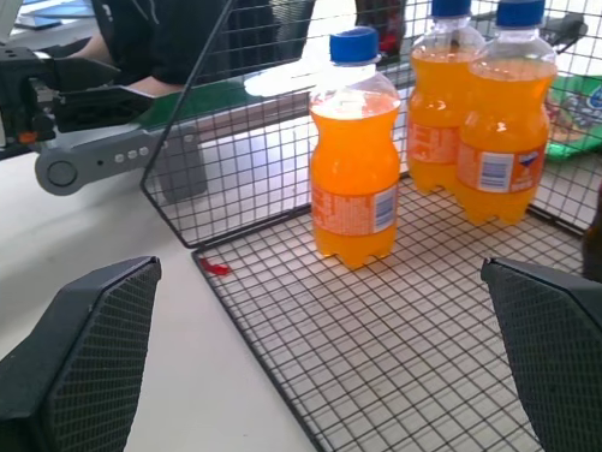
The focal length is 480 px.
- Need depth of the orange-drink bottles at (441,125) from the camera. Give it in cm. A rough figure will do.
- Approximately 38 centimetres.
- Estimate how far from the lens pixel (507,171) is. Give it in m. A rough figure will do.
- Looks like 0.35 metres.
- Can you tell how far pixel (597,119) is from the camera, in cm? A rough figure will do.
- Estimated at 49 centimetres.
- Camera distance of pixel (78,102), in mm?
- Roughly 351 millimetres from the viewpoint.
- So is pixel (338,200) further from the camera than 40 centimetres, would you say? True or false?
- false
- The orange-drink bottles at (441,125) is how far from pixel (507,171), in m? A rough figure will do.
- About 0.07 metres apart.
